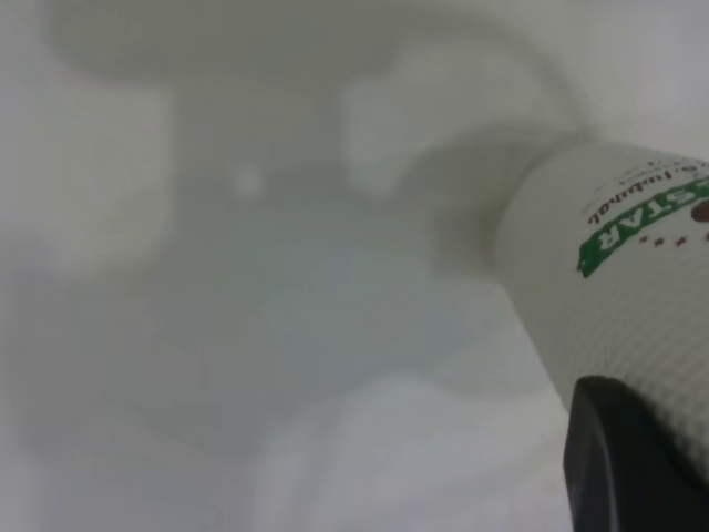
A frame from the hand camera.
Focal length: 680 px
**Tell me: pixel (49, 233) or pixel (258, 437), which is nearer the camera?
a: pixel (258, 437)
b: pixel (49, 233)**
b

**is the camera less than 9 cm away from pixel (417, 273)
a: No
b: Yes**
a

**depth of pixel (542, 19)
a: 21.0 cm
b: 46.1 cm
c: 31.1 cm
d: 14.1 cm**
a

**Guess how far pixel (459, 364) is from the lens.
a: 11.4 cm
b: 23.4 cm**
b

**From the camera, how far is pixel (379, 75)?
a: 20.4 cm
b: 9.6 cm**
a

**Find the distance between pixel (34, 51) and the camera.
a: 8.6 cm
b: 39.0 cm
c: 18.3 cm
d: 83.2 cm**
c

